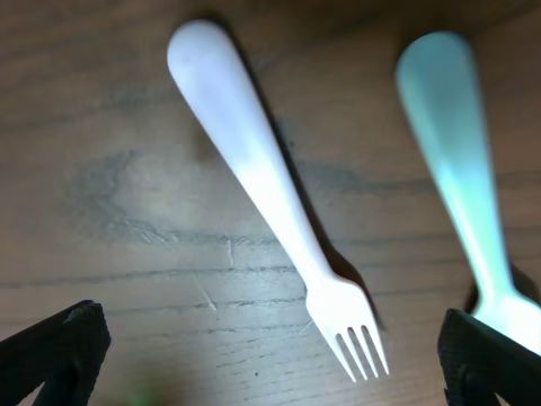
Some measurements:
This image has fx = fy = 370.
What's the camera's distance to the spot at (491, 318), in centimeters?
15.8 cm
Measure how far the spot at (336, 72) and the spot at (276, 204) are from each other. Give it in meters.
0.051 m
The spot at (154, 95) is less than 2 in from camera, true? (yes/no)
no
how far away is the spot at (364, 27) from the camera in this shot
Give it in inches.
4.6 in
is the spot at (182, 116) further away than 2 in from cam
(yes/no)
yes
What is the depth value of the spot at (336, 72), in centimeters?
12.2 cm
